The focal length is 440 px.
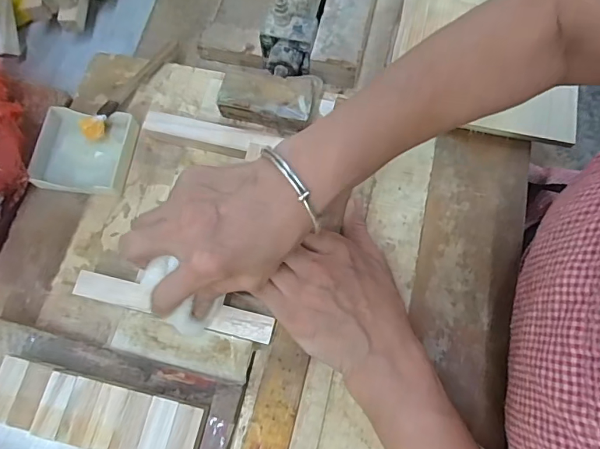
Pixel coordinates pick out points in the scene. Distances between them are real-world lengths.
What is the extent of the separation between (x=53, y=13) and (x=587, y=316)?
53.2 cm

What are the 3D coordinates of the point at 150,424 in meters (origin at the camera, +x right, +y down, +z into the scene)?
(-0.095, 0.127, 0.276)

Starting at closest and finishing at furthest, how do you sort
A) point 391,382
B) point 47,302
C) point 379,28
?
1. point 391,382
2. point 47,302
3. point 379,28

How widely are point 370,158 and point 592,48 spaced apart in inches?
5.46

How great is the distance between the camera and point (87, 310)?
0.340 meters

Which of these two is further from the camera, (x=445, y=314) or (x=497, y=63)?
(x=445, y=314)

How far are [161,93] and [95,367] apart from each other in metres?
0.240

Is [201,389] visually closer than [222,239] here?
No

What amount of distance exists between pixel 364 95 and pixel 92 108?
263mm

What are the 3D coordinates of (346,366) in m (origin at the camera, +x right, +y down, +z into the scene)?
(0.031, 0.093, 0.287)

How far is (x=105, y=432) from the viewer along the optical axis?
0.277 m

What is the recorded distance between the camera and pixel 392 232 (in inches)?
13.81

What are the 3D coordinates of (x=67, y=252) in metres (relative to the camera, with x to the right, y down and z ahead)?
(-0.189, 0.022, 0.355)

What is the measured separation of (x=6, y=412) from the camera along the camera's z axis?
280 mm

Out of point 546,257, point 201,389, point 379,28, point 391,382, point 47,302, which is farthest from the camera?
point 379,28

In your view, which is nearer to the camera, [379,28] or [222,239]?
[222,239]

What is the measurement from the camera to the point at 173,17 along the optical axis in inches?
18.04

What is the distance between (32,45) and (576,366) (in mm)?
566

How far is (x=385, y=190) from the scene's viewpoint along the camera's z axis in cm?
36.3

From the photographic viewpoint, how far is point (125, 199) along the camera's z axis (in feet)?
1.204

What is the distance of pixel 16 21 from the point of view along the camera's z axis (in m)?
0.470

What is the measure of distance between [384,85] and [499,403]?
0.246m

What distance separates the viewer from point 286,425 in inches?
11.48
